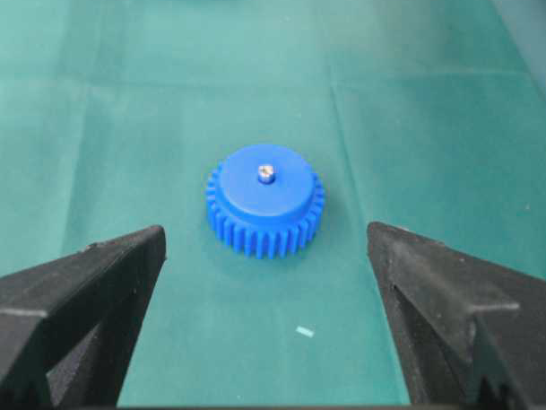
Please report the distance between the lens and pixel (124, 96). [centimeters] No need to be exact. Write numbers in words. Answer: fifty-three centimetres
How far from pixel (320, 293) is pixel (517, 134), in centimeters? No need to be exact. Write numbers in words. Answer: twenty-five centimetres
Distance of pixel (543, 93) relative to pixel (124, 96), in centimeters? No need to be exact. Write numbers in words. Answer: forty centimetres
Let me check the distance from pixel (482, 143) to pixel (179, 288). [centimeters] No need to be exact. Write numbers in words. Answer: thirty centimetres
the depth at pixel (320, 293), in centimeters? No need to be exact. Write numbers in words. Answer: forty-two centimetres
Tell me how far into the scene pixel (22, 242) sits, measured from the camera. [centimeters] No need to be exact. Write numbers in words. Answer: forty-three centimetres
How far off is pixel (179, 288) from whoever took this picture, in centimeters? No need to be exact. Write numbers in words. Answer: forty-one centimetres
